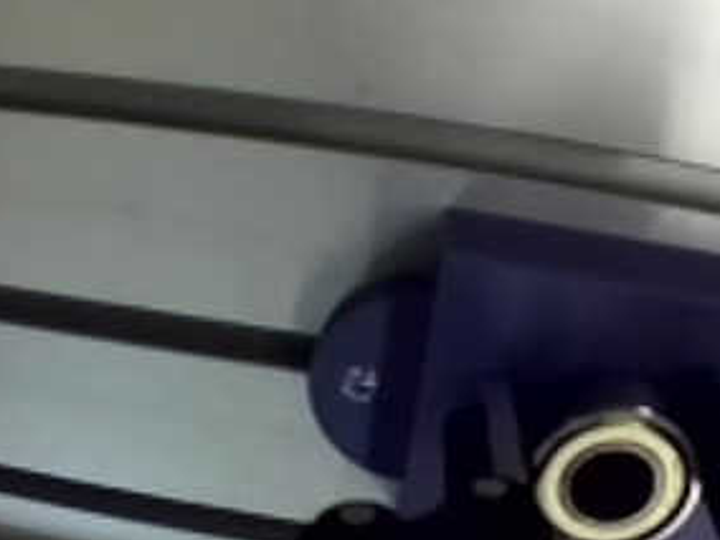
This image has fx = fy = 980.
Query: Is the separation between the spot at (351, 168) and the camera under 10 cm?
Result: No
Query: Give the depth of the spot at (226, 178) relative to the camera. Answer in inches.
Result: 7.6 in
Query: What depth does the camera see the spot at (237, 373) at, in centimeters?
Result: 21.2 cm
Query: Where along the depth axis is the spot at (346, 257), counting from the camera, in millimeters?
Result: 198 mm
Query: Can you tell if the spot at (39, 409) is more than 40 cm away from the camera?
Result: No
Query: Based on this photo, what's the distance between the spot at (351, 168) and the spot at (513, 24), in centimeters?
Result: 4.2 cm
